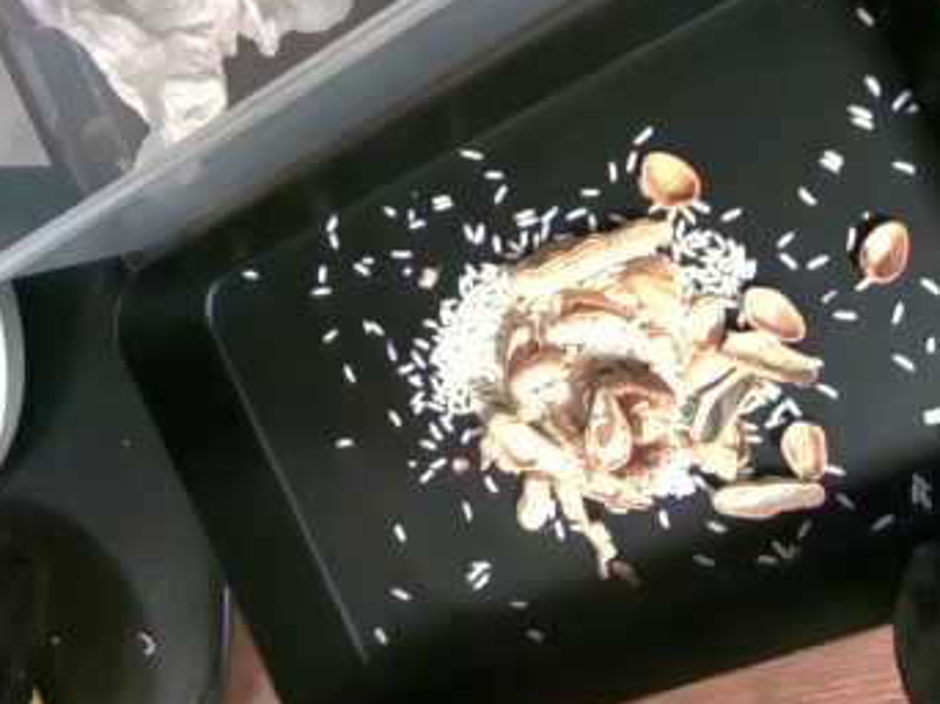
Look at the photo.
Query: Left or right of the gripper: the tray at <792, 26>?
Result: Right
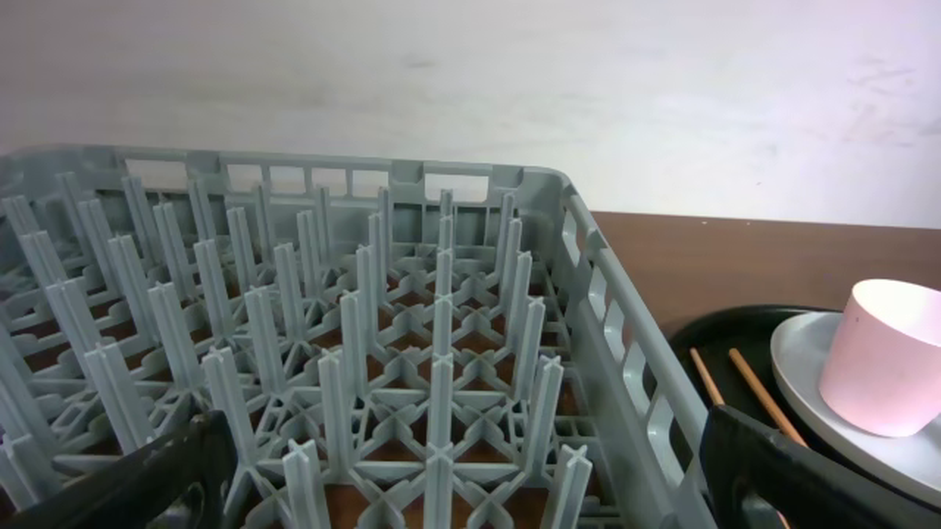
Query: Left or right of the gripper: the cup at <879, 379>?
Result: Right
